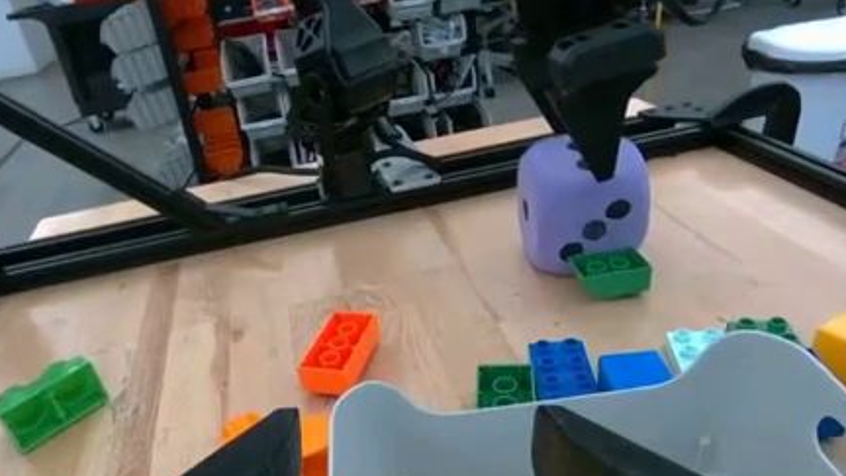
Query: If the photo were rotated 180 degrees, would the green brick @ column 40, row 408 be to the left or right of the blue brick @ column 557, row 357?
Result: Right
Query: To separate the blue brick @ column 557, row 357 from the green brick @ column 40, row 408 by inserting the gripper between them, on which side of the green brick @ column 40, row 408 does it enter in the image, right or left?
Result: Right
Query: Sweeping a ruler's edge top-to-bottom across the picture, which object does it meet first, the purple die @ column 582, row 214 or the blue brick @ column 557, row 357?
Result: The purple die
